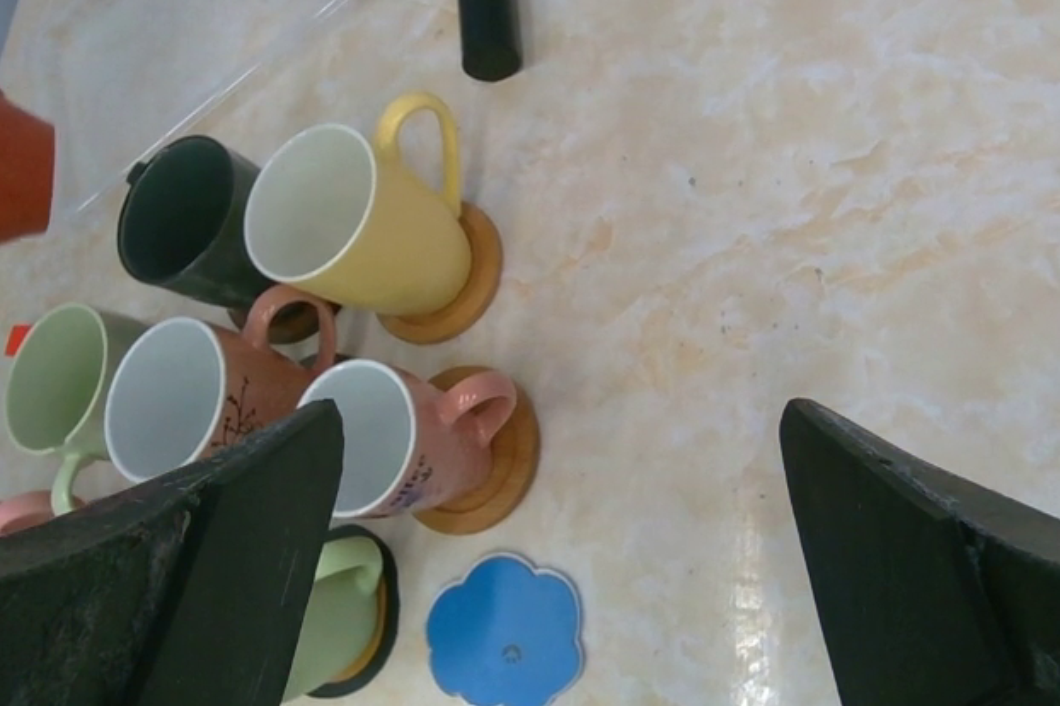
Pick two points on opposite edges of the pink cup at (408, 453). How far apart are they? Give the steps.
Real size ≈ 6.0 cm
Endpoints: (408, 374), (408, 510)
Apparent size = 510 - 374 = 136 px
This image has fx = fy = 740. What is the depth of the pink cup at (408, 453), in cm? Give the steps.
Distance = focal length * real size / apparent size = 740 * 6.0 / 136 = 32.6 cm
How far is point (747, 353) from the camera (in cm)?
35.6
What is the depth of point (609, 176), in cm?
41.3
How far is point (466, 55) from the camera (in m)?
0.443
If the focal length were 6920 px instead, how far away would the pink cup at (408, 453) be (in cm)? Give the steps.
Distance = focal length * real size / apparent size = 6920 * 6.0 / 136 = 305.3 cm
